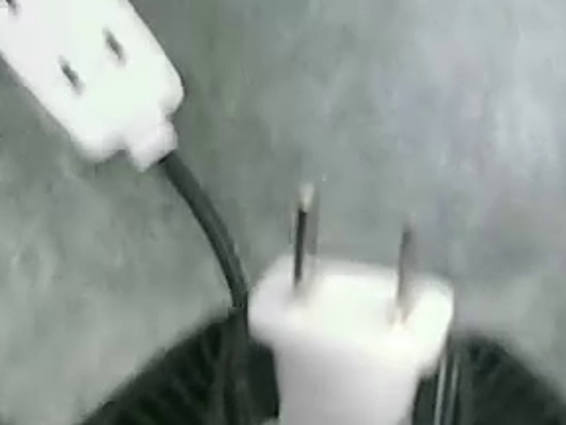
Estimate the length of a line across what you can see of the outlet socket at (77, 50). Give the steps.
Real size ≈ 3.0 cm
Edge pixels: (28, 90), (132, 8)
Size in the image = √((132 - 28)² + (90 - 8)²) = 132 px
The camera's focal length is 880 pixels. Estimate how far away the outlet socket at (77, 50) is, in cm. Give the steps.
Distance from the camera = focal length × real size / size in the image = 880 × 3.0 / 132 = 20.0 cm
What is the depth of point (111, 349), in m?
0.226
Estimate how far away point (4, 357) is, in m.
0.218
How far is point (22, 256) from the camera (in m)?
0.219
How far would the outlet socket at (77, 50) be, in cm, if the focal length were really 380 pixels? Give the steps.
Distance from the camera = focal length × real size / size in the image = 380 × 3.0 / 132 = 8.6 cm
